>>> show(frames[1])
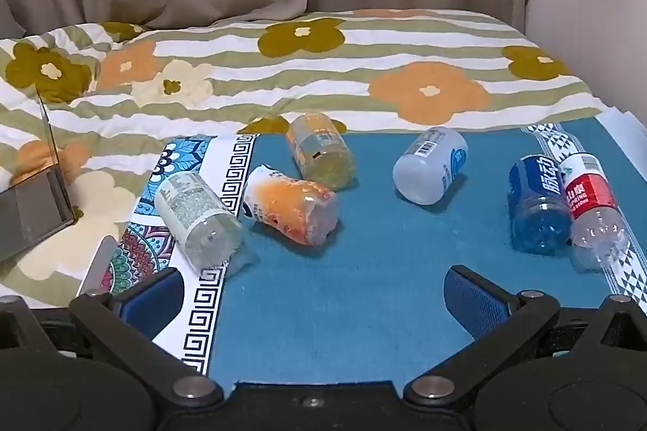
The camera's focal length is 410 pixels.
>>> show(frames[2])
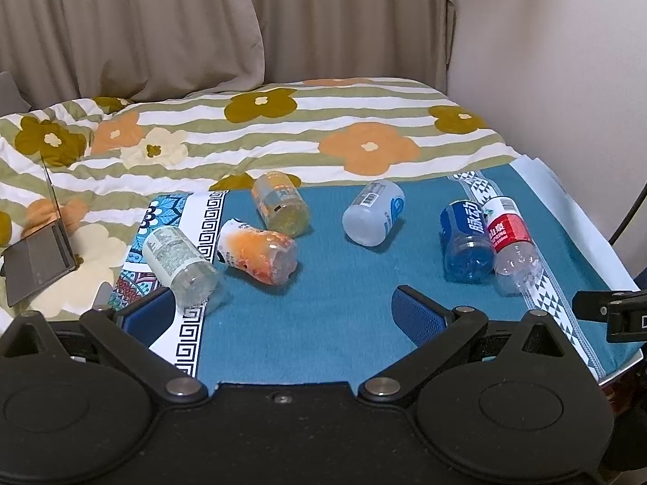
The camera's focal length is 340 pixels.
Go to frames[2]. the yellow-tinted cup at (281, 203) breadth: 0.06 m.
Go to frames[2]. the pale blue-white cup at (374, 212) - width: 0.06 m.
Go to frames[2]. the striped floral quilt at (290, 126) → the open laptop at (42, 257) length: 0.84 m.
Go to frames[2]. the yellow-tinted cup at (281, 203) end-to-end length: 0.10 m.
